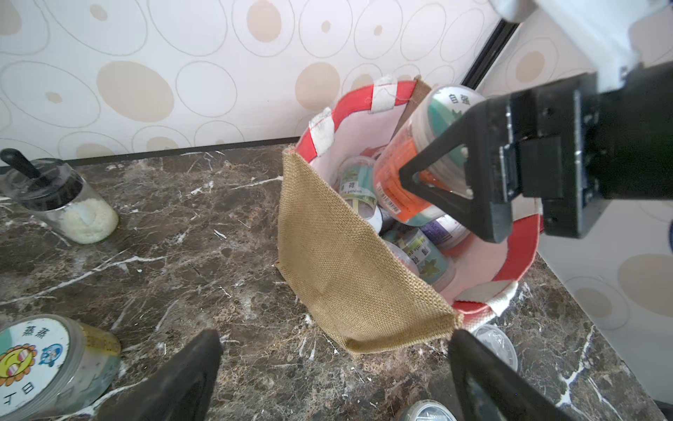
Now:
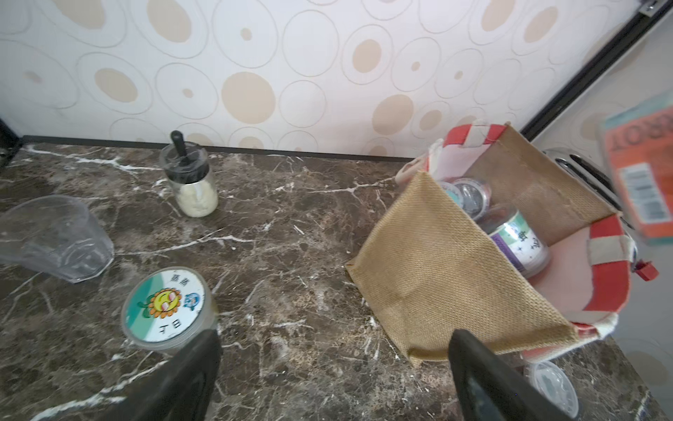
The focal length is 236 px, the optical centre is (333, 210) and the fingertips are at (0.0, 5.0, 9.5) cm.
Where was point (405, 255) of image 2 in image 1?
[309, 249]
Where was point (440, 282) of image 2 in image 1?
[345, 274]
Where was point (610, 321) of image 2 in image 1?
[505, 295]
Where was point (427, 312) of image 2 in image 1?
[342, 307]
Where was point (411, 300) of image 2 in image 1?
[328, 295]
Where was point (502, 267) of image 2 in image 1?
[384, 255]
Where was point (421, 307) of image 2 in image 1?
[336, 303]
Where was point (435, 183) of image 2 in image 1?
[308, 165]
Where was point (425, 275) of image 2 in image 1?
[332, 269]
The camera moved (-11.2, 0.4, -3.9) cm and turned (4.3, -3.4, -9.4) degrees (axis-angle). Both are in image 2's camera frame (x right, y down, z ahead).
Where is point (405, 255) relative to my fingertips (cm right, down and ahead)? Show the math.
Same point in image 1: (309, 249)
Lens distortion: small
Corrected for the turn = (309, 249) rotated by (-4.3, 3.4, 9.4) degrees = (315, 264)
Disparity in x = 315 − 405 = -90 px
Pixels from centre = 315 − 333 = -18 px
Depth = (focal length × move right − pixels from centre × move ahead) / disparity = (236 × (-11.2) − (-18) × (-3.9)) / (-90) = (-2643.2 − 70.2) / (-90) = -2713.4 / (-90) = 30.1 cm
Right of the camera ≈ 9.1 cm
Down from the camera ≈ 5.4 cm
Offset = (right, down, depth) − fingertips = (9.1, 5.4, 30.1) − (0.0, 5.0, 9.5) = (9.1, 0.4, 20.6) cm
Between the fingers? no
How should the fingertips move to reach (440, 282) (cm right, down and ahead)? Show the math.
Same point in image 1: (345, 274)
Lens distortion: small
Corrected for the turn = (345, 274) rotated by (-4.3, 3.4, 9.4) degrees = (347, 296)
Disparity in x = 347 − 440 = -93 px
Pixels from centre = 347 − 333 = 14 px
Depth = (focal length × move right − pixels from centre × move ahead) / disparity = (236 × (-11.2) − 14 × (-3.9)) / (-93) = (-2643.2 − (-54.6)) / (-93) = -2588.6 / (-93) = 27.8 cm
Right of the camera ≈ 12.6 cm
Down from the camera ≈ 8.0 cm
Offset = (right, down, depth) − fingertips = (12.6, 8.0, 27.8) − (0.0, 5.0, 9.5) = (12.6, 3.0, 18.3) cm
Between the fingers? no
